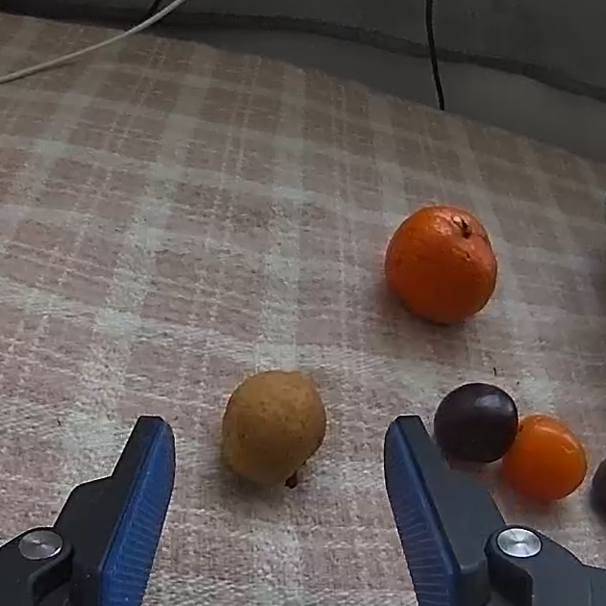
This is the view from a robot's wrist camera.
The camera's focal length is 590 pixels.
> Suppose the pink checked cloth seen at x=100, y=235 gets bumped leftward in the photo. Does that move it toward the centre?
no
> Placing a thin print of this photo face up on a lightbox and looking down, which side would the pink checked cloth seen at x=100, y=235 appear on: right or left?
left
